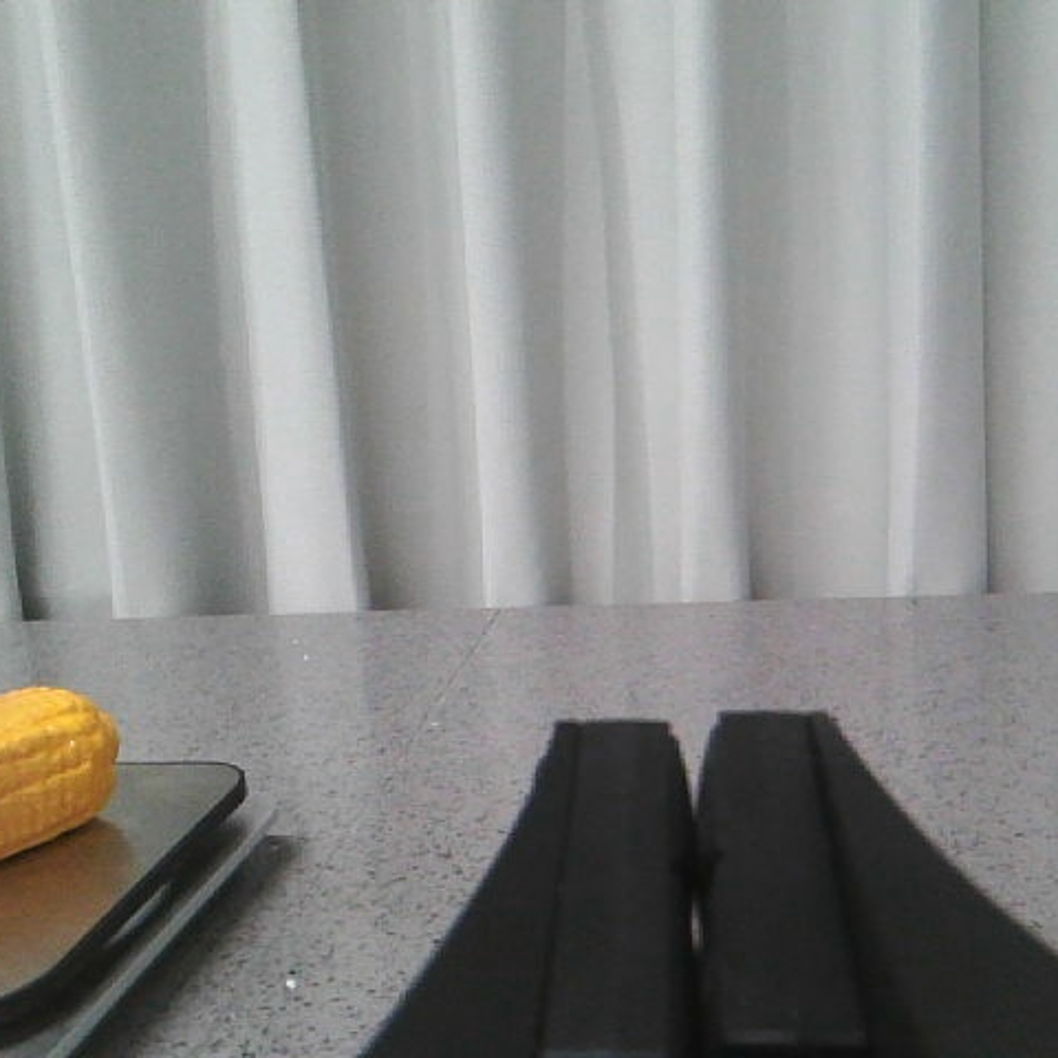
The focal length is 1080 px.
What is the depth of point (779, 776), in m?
0.096
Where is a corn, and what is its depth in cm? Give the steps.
Position in the image: (36, 768)
Opposite edges: (44, 688), (44, 843)
Span in pixels = 843 − 688 = 155 px
Real span ≈ 4.8 cm
Depth = focal length × real span / span in pixels = 1080 × 4.8 / 155 = 33.4 cm
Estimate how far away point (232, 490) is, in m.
0.774
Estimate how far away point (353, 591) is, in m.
0.738
